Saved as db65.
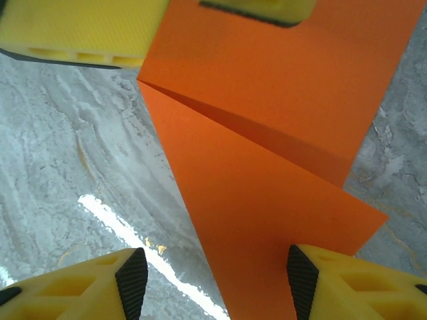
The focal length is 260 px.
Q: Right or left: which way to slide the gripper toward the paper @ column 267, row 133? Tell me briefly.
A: I'd say right.
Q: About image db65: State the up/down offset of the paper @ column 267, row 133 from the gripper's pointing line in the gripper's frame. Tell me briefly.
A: Around 3.4 centimetres up, I think.
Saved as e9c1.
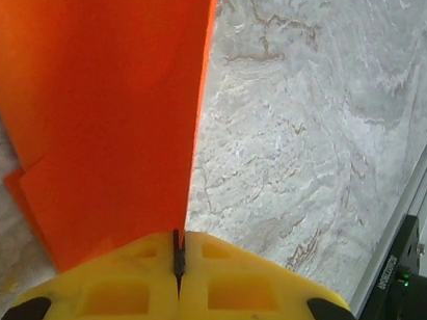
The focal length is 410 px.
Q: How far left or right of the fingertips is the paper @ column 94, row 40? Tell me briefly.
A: 2.0 centimetres to the left, approximately.
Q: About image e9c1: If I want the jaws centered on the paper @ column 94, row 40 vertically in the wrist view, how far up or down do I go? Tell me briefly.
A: About 4.3 centimetres up.
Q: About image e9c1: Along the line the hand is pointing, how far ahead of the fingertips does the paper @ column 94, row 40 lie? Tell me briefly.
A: The paper @ column 94, row 40 is 2.6 centimetres ahead.
